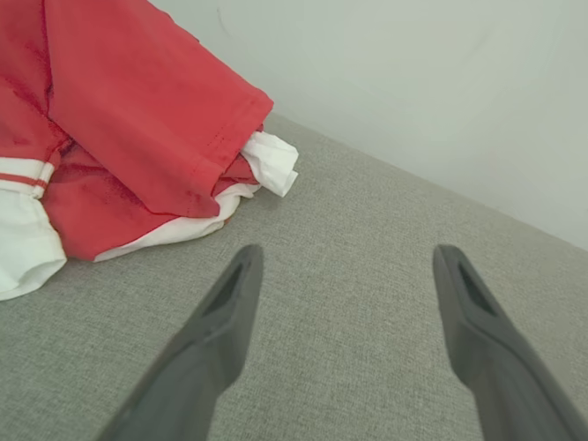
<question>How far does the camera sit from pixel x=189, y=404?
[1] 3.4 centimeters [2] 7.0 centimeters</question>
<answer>[2] 7.0 centimeters</answer>
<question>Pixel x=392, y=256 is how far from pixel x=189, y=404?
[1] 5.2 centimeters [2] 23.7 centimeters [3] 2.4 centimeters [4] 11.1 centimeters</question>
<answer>[2] 23.7 centimeters</answer>
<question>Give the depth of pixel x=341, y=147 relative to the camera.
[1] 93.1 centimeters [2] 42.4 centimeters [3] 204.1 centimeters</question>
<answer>[2] 42.4 centimeters</answer>
